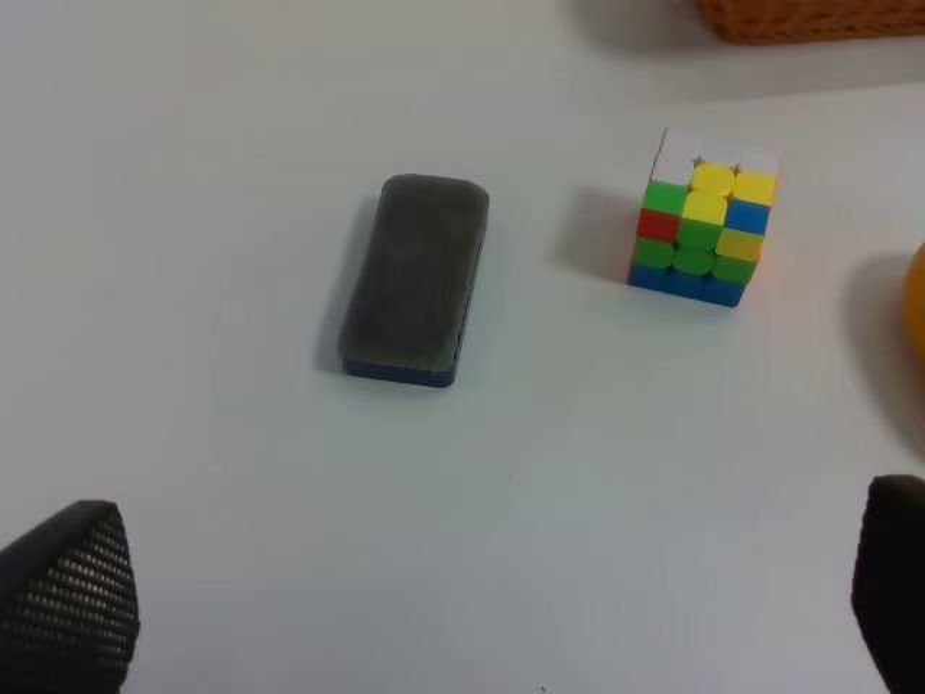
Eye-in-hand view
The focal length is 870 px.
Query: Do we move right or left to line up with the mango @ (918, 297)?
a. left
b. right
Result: b. right
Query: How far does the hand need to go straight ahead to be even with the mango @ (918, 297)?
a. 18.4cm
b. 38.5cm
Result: a. 18.4cm
